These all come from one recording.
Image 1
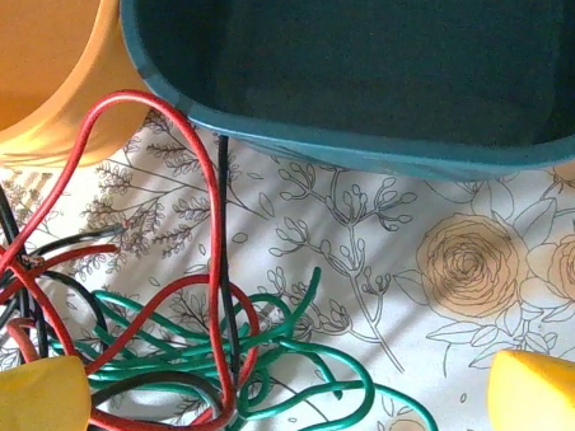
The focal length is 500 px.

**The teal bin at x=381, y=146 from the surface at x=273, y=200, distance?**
78 mm.

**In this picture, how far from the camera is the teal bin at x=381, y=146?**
132 mm.

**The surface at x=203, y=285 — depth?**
201 mm.

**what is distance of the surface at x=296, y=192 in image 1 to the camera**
202 mm.

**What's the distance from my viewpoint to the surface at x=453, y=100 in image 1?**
195 mm.

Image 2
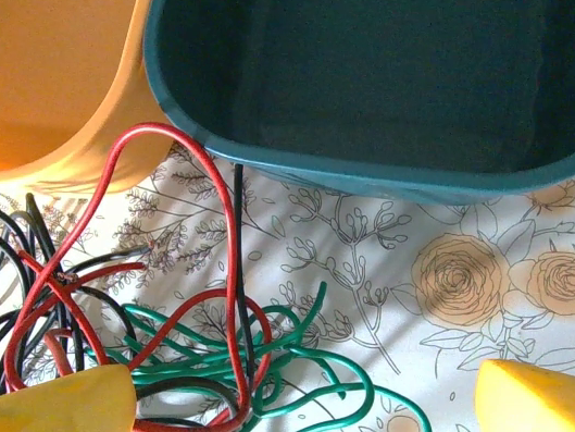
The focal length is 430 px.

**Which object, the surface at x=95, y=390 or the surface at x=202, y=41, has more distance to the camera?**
The surface at x=202, y=41.

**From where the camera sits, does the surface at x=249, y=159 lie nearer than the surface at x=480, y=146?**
Yes.

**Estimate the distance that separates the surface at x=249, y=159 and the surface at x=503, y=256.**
116 mm.

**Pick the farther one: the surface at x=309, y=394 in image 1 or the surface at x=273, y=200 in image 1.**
The surface at x=273, y=200 in image 1.

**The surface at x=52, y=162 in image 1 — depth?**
181 mm.

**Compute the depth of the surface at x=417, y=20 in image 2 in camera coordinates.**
201 mm.

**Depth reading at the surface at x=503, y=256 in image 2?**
175 mm.

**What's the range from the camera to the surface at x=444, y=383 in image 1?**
181 mm.

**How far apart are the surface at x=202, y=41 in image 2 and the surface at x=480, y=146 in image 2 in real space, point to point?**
126 mm.

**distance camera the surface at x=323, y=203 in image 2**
194 mm.

